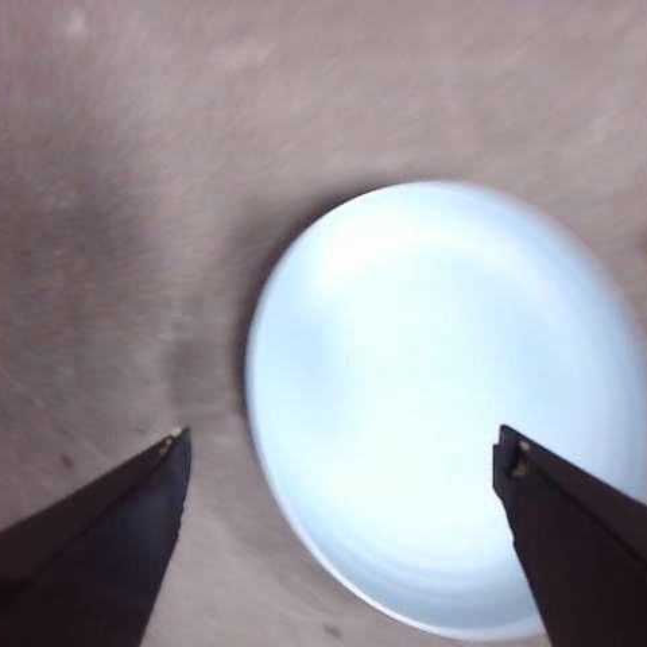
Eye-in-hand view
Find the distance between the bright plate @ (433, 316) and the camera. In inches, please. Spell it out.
Twelve inches

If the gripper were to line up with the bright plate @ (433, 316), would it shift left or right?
Right

